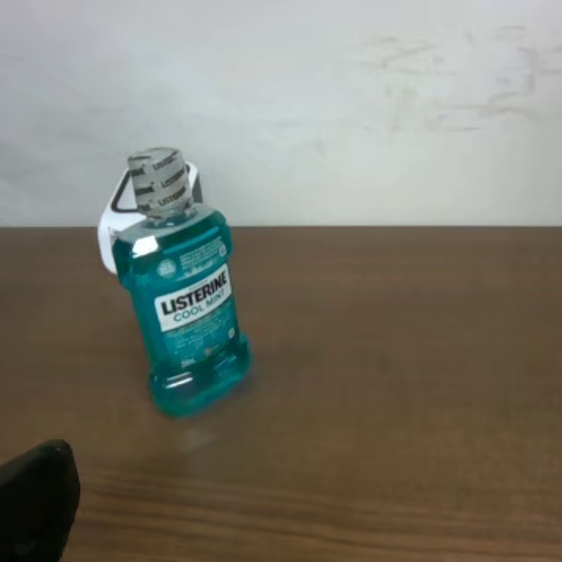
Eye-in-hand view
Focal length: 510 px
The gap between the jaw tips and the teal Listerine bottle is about 9.6in.
